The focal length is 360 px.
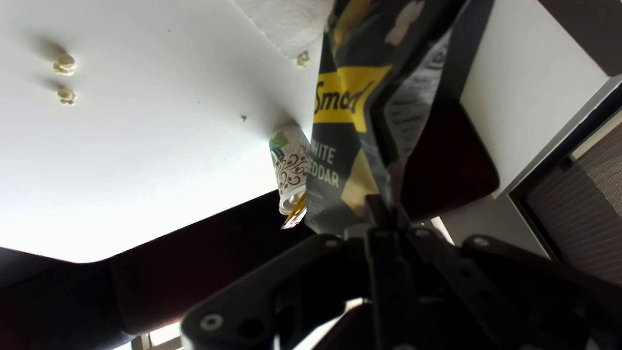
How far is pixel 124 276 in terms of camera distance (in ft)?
4.043

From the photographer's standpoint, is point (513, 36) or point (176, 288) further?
point (176, 288)

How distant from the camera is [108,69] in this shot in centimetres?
36.6

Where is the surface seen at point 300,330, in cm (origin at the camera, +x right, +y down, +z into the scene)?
(-0.4, 4.7, 10.9)

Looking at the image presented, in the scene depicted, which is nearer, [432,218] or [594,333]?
[594,333]

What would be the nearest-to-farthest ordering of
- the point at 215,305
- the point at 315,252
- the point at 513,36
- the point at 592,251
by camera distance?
1. the point at 215,305
2. the point at 315,252
3. the point at 513,36
4. the point at 592,251

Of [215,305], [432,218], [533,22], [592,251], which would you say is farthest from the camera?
[432,218]

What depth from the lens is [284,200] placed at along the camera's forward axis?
0.523 metres

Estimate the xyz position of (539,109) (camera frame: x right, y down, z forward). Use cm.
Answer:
(52.9, -15.8, 83.8)

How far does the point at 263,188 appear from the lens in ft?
2.397

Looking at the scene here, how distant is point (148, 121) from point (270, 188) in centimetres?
32.8

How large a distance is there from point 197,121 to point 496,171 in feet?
3.237

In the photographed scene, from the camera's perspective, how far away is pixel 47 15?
0.301 m

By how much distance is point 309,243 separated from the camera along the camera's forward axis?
4.72 inches

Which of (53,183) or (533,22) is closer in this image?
(53,183)

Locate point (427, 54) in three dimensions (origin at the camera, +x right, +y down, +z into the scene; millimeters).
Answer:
(42, -45, 130)

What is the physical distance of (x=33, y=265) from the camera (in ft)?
3.806

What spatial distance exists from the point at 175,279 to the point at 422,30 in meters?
1.262

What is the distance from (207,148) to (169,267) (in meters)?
0.828

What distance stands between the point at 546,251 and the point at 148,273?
1305 mm

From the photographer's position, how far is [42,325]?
3.981 ft

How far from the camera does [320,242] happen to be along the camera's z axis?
119mm

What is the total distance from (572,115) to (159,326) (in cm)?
131.5
